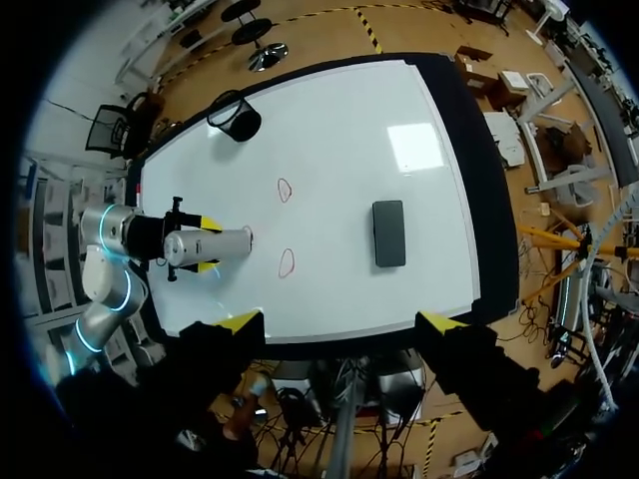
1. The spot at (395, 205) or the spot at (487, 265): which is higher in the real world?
It's the spot at (395, 205).
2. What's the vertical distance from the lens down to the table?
The camera is at 15.0 inches.
